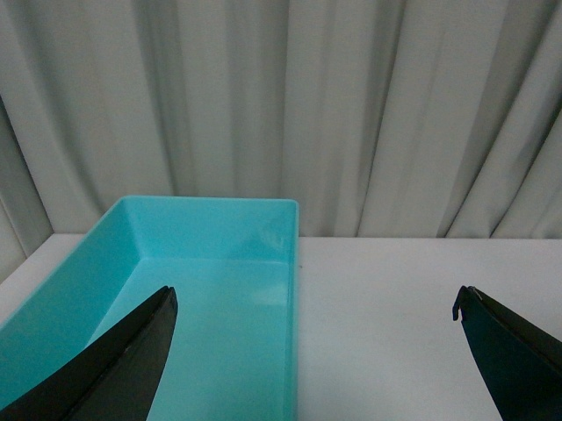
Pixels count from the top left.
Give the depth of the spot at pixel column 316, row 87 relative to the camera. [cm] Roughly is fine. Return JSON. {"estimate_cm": 43}
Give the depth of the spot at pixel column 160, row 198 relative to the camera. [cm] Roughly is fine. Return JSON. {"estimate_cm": 47}
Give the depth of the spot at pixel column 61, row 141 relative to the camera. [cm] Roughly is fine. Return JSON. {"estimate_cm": 48}
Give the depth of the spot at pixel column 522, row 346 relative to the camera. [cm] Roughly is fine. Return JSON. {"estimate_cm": 8}
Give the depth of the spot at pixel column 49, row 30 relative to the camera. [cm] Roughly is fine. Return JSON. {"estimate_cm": 41}
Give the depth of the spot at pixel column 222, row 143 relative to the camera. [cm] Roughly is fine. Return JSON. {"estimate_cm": 48}
